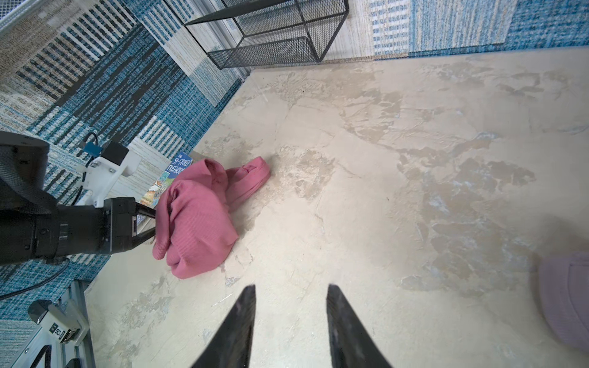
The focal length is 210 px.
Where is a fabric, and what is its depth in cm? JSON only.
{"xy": [197, 223], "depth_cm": 30.2}
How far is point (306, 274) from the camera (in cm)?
26.8
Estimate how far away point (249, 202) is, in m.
0.377
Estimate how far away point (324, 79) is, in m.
0.456
